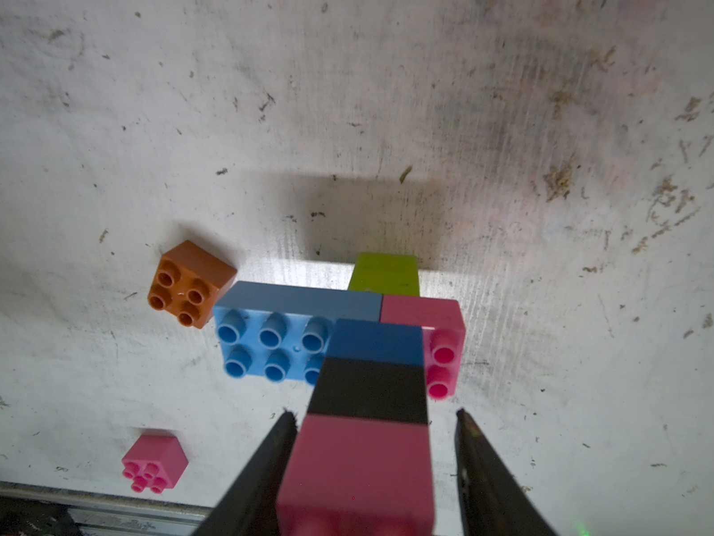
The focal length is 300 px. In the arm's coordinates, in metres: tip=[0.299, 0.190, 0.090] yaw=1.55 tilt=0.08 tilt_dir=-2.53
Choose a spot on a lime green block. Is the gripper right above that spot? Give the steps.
Lime green block: at (385, 274)
Spot straight below the gripper: (386, 296)
Gap right in the picture ≈ 0.001 m
Gap up in the picture ≈ 0.021 m
Picture right, in the arm's axes = (cos(yaw), sin(yaw)) = (cos(1.55), sin(1.55)) = (0.021, 1.000)
Picture up, in the arm's axes = (-sin(yaw), cos(yaw)) = (-1.000, 0.021)
Move = gap right × picture right + gap up × picture up = 0.001 × (0.021, 1.000) + 0.021 × (-1.000, 0.021) = (-0.021, 0.001) m
New position = tip + move = (0.299, 0.190) + (-0.021, 0.001) = (0.278, 0.191) m
Length of the move = √((-0.021)² + 0.001²) = 0.021 m
Lined up (within 0.02 m)? 0.021 ≥ 0.02, so no
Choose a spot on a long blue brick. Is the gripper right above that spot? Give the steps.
Long blue brick: at (272, 320)
Spot straight below the gripper: (386, 296)
Gap right in the picture ≈ -0.041 m
Gap up in the picture ≈ 0.019 m, after correcting for the viewing angle (in raw pixels, the point is below the landing spot)
Picture right, in the arm's axes = (cos(yaw), sin(yaw)) = (cos(1.55), sin(1.55)) = (0.021, 1.000)
Picture up, in the arm's axes = (-sin(yaw), cos(yaw)) = (-1.000, 0.021)
Move = gap right × picture right + gap up × picture up = -0.041 × (0.021, 1.000) + 0.019 × (-1.000, 0.021) = (-0.020, -0.041) m
New position = tip + move = (0.299, 0.190) + (-0.020, -0.041) = (0.279, 0.149) m
Length of the move = √((-0.020)² + (-0.041)²) = 0.046 m
Lined up (within 0.02 m)? 0.046 ≥ 0.02, so no
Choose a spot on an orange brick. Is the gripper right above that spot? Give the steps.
Orange brick: at (192, 282)
Spot straight below the gripper: (386, 296)
Gap right in the picture ≈ -0.100 m
Gap up in the picture ≈ 0.014 m
Picture right, in the arm's axes = (cos(yaw), sin(yaw)) = (cos(1.55), sin(1.55)) = (0.021, 1.000)
Picture up, in the arm's axes = (-sin(yaw), cos(yaw)) = (-1.000, 0.021)
Move = gap right × picture right + gap up × picture up = -0.100 × (0.021, 1.000) + 0.014 × (-1.000, 0.021) = (-0.016, -0.100) m
New position = tip + move = (0.299, 0.190) + (-0.016, -0.100) = (0.283, 0.090) m
Length of the move = √((-0.016)² + (-0.100)²) = 0.101 m
Lined up (within 0.02 m)? 0.101 ≥ 0.02, so no
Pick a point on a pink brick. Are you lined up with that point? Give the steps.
Pink brick: at (153, 460)
Spot straight below the gripper: (386, 296)
Gap right in the picture ≈ -0.166 m
Gap up in the picture ≈ -0.125 m
Picture right, in the arm's axes = (cos(yaw), sin(yaw)) = (cos(1.55), sin(1.55)) = (0.021, 1.000)
Picture up, in the arm's axes = (-sin(yaw), cos(yaw)) = (-1.000, 0.021)
Move = gap right × picture right + gap up × picture up = -0.166 × (0.021, 1.000) + (-0.125) × (-1.000, 0.021) = (0.122, -0.169) m
New position = tip + move = (0.299, 0.190) + (0.122, -0.169) = (0.421, 0.021) m
Length of the move = √(0.122² + (-0.169)²) = 0.208 m
Lined up (within 0.02 m)? 0.208 ≥ 0.02, so no
